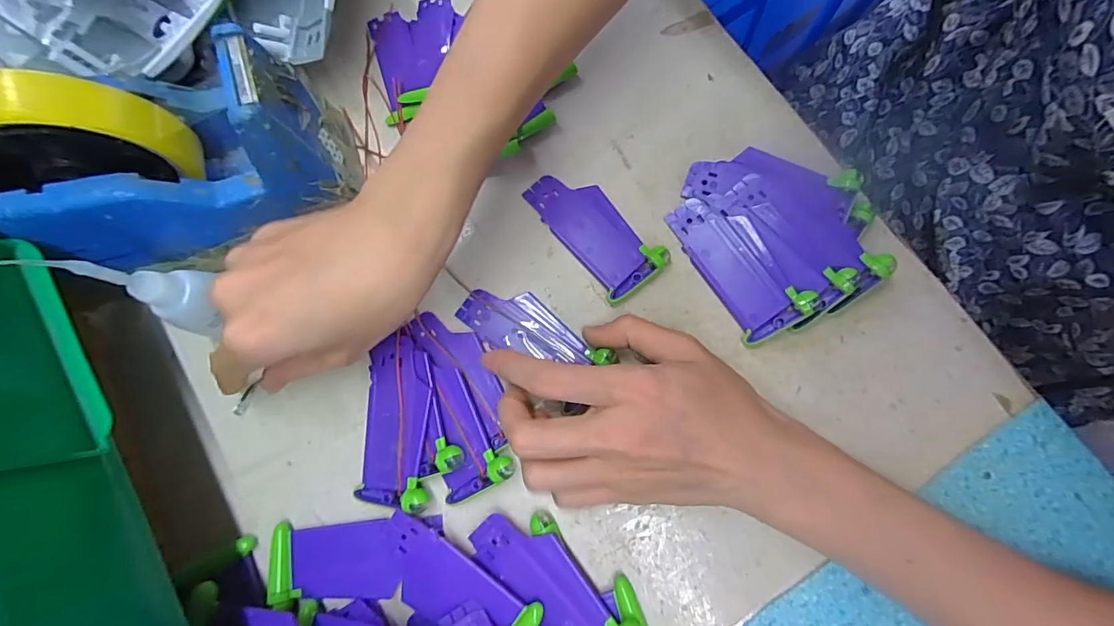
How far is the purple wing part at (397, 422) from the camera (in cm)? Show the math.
Endpoints: (408, 333), (386, 506)
Real size ≈ 9.5 cm
Apparent size = √((408 - 386)² + (506 - 333)²) = 174 px
Focal length ≈ 490 px
Depth = focal length · real size / apparent size = 490 · 9.5 / 174 = 26.8 cm
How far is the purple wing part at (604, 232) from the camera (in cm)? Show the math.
Endpoints: (542, 176), (637, 289)
Real size ≈ 8.8 cm
Apparent size = √((637 - 542)² + (289 - 176)²) = 148 px
Depth = focal length · real size / apparent size = 490 · 8.8 / 148 = 29.1 cm
